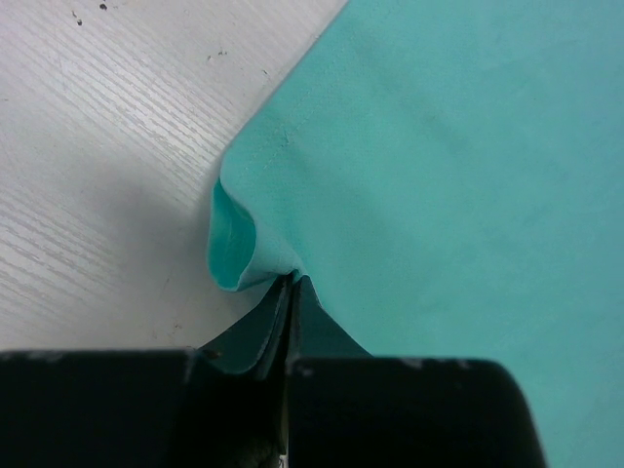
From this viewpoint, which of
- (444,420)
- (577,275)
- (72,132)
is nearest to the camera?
(444,420)

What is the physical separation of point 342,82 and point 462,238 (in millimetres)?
111

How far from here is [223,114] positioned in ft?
0.504

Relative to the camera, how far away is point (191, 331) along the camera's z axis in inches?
6.41

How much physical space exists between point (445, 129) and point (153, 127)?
0.142 meters

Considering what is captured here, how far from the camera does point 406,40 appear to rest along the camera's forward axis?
18.2cm

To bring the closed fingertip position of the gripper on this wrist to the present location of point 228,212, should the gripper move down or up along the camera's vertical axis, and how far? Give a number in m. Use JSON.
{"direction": "up", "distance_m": 0.028}

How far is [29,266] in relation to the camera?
0.135 meters

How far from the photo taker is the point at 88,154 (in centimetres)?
13.6

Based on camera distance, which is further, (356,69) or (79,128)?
(356,69)

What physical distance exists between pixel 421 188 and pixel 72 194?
15.7 cm

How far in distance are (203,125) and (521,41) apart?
184 mm

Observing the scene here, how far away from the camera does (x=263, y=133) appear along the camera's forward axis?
161 millimetres

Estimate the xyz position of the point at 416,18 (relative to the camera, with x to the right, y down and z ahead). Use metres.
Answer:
(0.051, -0.106, 0.182)

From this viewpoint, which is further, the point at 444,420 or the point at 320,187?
the point at 320,187

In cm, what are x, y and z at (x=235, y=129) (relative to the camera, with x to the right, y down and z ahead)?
(-3.0, -4.5, 15.7)

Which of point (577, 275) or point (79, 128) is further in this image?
point (577, 275)

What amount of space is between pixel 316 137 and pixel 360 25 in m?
0.055

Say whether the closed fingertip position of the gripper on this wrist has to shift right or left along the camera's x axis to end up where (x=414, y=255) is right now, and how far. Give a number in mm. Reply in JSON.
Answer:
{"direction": "right", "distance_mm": 61}

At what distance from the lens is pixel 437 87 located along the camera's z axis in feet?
0.636

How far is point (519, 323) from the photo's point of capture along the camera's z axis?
253 millimetres

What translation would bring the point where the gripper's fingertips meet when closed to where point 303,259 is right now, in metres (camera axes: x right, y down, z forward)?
(0.002, -0.007, 0.029)

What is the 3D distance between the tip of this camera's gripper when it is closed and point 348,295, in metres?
0.050

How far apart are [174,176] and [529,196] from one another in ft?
0.684

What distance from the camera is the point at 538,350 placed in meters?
0.266

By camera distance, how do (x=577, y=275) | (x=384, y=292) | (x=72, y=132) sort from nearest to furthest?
(x=72, y=132) → (x=384, y=292) → (x=577, y=275)

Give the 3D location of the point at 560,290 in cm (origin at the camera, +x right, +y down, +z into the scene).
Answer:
(17.5, 3.6, 26.5)
